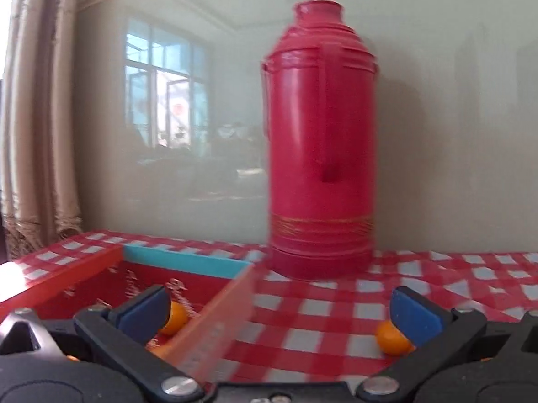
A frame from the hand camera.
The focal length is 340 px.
Could you tell me whether the tall red flask would fit into a gap 80 millimetres wide? -> Nope
The small orange fruit located at (392,342) and the box: which of them is farther from the lens? -> The box
What's the depth of the tall red flask in this frame? [millimetres] -> 365 millimetres
Distance of the box located at (187,276) relative to the tall red flask located at (318,72)? [millimetres] -> 269 millimetres
